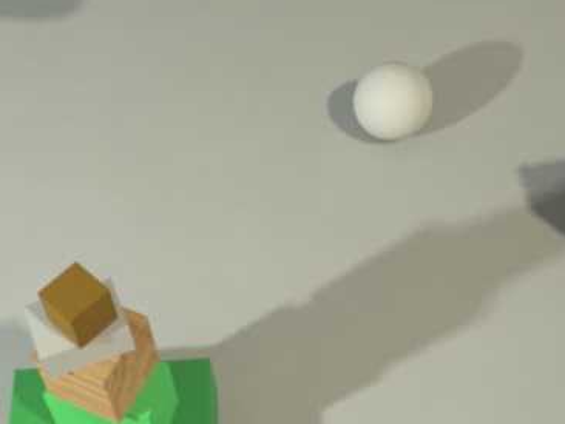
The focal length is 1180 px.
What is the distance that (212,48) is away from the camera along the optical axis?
73.5 centimetres

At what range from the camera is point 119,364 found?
478 millimetres

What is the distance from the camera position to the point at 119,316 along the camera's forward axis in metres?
0.469

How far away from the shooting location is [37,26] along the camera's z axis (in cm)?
75.9

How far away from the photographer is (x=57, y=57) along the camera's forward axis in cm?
74.0

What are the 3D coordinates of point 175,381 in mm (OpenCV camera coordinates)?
(-50, 79, 548)

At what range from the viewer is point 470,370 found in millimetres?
585

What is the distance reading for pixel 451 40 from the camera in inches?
28.48

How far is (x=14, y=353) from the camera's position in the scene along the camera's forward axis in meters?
0.607

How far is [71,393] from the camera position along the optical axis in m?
0.495
